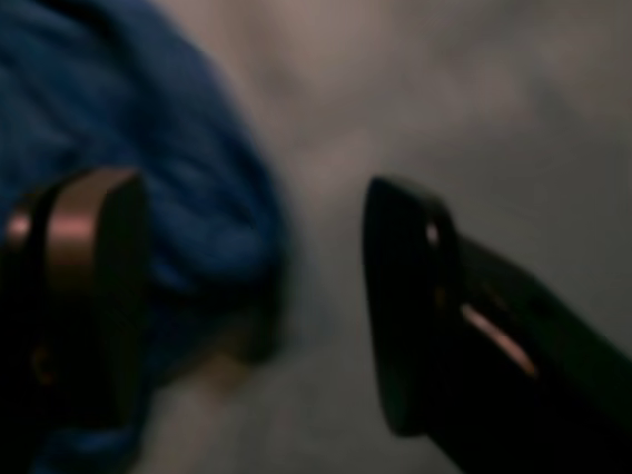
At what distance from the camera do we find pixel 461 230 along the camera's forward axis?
175mm

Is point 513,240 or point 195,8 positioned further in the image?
point 195,8

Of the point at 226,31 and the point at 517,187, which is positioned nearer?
the point at 517,187

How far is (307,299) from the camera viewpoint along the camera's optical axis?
0.192 meters

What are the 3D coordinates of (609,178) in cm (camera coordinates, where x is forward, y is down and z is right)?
(16.2, -1.5, 7.2)

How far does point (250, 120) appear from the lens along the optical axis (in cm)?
21.8

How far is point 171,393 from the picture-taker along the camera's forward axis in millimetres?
209

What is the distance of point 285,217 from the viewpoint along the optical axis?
201 millimetres

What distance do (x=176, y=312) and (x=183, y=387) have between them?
0.026 meters

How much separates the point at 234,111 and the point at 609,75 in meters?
0.116

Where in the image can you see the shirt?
[6, 84]

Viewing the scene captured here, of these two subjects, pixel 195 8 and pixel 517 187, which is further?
pixel 195 8

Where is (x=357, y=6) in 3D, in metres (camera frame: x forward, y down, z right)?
(0.209, -0.078, 0.013)

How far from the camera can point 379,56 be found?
20.0cm

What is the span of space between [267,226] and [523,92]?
0.276 feet

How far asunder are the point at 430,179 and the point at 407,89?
3.1 centimetres

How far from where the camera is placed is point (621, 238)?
0.156 metres

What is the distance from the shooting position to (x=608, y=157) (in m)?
0.163
